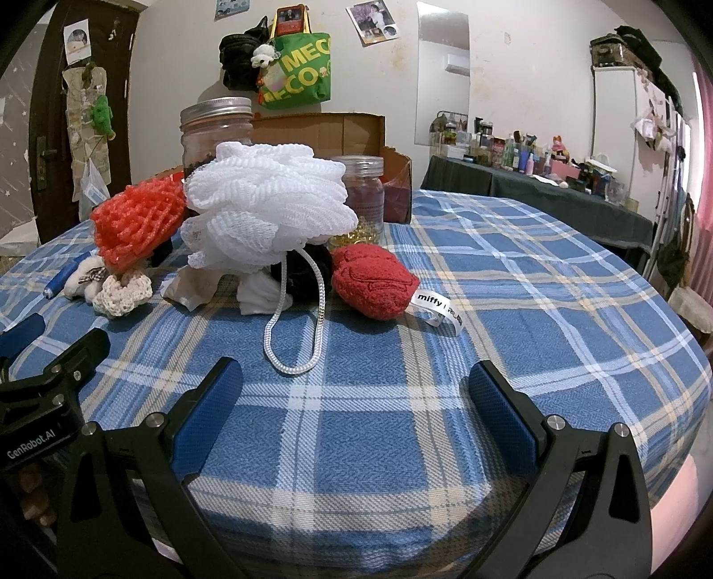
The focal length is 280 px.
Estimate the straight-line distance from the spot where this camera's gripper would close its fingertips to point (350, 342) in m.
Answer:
0.009

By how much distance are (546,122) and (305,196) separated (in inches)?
73.48

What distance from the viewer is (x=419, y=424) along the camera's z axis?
90 millimetres

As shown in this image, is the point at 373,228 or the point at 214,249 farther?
the point at 373,228

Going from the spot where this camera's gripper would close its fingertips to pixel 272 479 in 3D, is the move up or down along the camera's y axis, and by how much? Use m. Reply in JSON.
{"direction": "down", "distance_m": 0.026}

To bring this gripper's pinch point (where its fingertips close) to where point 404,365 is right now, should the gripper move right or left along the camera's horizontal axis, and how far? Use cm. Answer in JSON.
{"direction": "right", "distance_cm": 2.1}

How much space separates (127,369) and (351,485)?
4.69 inches

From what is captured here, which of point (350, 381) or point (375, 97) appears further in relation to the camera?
point (375, 97)

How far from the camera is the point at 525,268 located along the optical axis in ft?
0.678

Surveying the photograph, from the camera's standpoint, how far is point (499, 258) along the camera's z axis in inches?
8.72

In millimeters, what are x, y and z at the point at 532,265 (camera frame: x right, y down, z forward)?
(162, -17, 213)

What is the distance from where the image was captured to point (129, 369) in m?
0.100

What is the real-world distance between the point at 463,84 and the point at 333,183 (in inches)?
60.59

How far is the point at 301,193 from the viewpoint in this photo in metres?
0.114

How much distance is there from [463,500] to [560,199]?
1051mm

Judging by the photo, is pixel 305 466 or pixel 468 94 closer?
pixel 305 466

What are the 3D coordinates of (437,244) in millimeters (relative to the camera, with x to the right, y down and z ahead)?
(78, -37, 246)

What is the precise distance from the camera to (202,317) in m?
0.141

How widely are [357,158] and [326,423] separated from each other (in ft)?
0.546

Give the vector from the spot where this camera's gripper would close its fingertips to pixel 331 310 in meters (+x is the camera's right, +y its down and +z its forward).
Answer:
(-0.014, -0.022, 0.024)

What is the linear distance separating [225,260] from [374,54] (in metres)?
1.484

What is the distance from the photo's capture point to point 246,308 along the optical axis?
14.3 cm

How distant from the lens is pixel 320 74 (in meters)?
0.944

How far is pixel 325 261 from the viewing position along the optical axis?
6.16 inches

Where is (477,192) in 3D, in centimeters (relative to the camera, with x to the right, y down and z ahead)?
(41.4, -30.9, 82.3)

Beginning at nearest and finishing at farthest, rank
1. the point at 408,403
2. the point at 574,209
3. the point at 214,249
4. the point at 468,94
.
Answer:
the point at 408,403
the point at 214,249
the point at 574,209
the point at 468,94

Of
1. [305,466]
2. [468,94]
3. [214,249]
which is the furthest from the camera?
[468,94]
